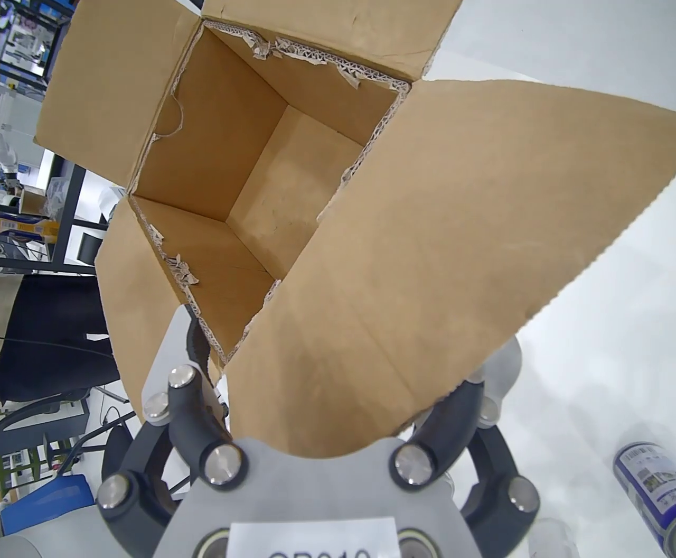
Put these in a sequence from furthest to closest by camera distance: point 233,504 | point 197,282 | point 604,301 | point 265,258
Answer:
point 265,258 → point 197,282 → point 604,301 → point 233,504

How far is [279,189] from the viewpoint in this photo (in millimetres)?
387

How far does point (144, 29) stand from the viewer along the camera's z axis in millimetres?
260

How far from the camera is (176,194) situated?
1.197ft

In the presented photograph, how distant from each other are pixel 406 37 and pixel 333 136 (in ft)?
0.720

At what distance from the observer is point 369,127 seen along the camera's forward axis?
0.798 feet

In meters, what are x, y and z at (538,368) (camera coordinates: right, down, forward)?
(0.183, 0.081, 0.215)

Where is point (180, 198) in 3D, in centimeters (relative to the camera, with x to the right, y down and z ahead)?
(-22.2, -11.4, 37.2)

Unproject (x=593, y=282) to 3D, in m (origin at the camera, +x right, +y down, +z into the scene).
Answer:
(0.219, 0.005, 0.197)

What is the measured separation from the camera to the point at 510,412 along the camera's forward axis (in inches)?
8.80

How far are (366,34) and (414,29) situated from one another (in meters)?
0.033

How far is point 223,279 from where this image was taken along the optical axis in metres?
0.299

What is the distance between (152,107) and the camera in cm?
29.7

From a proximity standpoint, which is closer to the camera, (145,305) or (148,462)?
(148,462)

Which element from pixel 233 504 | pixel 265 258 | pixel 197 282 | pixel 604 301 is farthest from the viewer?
pixel 265 258

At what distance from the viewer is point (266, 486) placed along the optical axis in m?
0.053

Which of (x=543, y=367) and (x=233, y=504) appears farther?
(x=543, y=367)

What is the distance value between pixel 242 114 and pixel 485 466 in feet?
1.442

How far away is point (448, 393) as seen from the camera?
0.246ft

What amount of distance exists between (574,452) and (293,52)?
0.406m

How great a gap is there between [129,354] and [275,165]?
0.312 meters

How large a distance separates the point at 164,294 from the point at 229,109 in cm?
27.0

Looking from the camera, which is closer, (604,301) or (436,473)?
(436,473)
